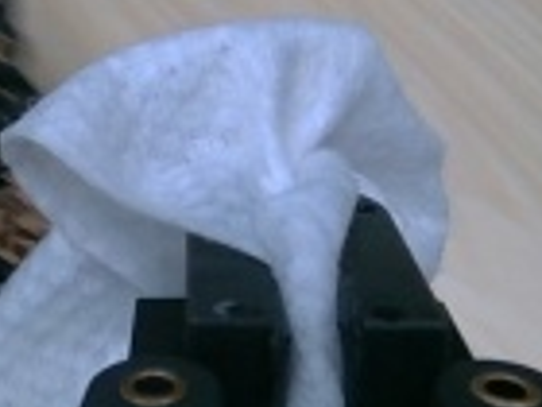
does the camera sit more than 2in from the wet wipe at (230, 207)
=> Yes.
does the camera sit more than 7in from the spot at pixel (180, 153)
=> No.
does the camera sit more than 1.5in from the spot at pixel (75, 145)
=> Yes.
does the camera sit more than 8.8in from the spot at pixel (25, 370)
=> No.
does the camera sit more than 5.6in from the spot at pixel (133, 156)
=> No.
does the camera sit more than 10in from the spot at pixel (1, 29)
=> No.
